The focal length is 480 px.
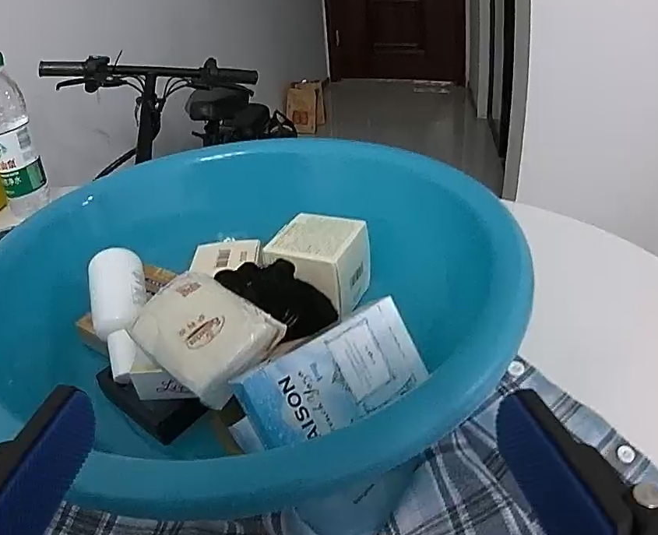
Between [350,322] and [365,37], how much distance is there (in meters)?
4.080

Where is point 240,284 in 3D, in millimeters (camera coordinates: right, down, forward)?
(-53, 10, 284)

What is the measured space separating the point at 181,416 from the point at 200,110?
1185 mm

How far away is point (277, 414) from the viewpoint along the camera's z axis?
197mm

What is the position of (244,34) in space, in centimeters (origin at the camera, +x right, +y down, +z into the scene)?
(-41.7, -119.6, 222.8)

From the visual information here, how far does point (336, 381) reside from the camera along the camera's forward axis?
0.212 metres

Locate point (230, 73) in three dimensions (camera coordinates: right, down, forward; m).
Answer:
(-0.216, -0.432, 0.990)

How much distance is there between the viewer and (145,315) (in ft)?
0.810

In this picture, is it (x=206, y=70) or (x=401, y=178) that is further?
(x=206, y=70)

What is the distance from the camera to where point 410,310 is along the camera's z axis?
0.325 metres

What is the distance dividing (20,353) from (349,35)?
4112 millimetres

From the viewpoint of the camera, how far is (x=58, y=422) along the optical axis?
0.269 feet

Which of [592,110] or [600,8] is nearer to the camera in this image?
[600,8]

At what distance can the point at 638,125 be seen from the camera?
1285mm

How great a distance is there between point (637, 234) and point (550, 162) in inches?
18.05

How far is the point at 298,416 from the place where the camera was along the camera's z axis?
20.1 cm

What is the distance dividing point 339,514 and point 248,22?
2516 mm

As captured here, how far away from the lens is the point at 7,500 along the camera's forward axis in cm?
6.0

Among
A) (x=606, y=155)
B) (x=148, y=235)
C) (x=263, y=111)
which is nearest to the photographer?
(x=148, y=235)

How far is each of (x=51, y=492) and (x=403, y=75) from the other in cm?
424.1

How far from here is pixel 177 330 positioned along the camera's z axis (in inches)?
9.16

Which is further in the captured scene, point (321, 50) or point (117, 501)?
point (321, 50)

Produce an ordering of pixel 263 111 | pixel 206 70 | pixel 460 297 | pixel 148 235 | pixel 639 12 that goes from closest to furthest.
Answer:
1. pixel 460 297
2. pixel 148 235
3. pixel 206 70
4. pixel 639 12
5. pixel 263 111
